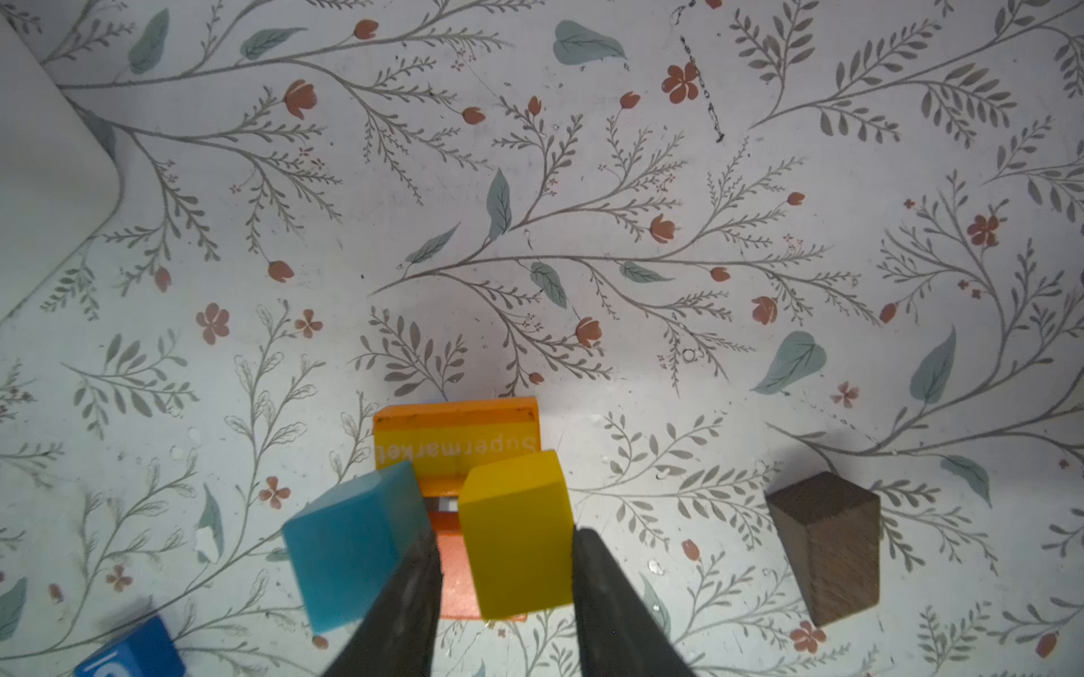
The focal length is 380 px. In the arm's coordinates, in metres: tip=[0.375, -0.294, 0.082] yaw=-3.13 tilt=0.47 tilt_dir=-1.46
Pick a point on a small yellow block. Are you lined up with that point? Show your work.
Small yellow block: at (517, 523)
Where the gripper would land: (507, 549)
Gap right in the image ≈ 0.002 m
Gap up in the image ≈ 0.006 m
Image right, in the arm's axes = (cos(yaw), sin(yaw)) = (cos(-3.13), sin(-3.13)) = (-1.000, -0.012)
Image up, in the arm's axes = (-sin(yaw), cos(yaw)) = (0.012, -1.000)
Move = gap right × image right + gap up × image up = 0.002 × (-1.000, -0.012) + 0.006 × (0.012, -1.000) = (-0.002, -0.006) m
Target = tip + move = (0.375, -0.294) + (-0.002, -0.006) = (0.373, -0.300) m
Length of the move = √((-0.002)² + (-0.006)²) = 0.006 m
Lined up (within 0.02 m)? 0.006 < 0.02, so yes
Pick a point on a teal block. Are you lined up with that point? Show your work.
Teal block: at (352, 534)
Where the gripper would land: (507, 549)
Gap right in the image ≈ -0.041 m
Gap up in the image ≈ 0.002 m
Image right, in the arm's axes = (cos(yaw), sin(yaw)) = (cos(-3.13), sin(-3.13)) = (-1.000, -0.012)
Image up, in the arm's axes = (-sin(yaw), cos(yaw)) = (0.012, -1.000)
Move = gap right × image right + gap up × image up = -0.041 × (-1.000, -0.012) + 0.002 × (0.012, -1.000) = (0.041, -0.002) m
Target = tip + move = (0.375, -0.294) + (0.041, -0.002) = (0.416, -0.296) m
Length of the move = √(0.041² + (-0.002)²) = 0.041 m
Lined up (within 0.02 m)? 0.041 ≥ 0.02, so no
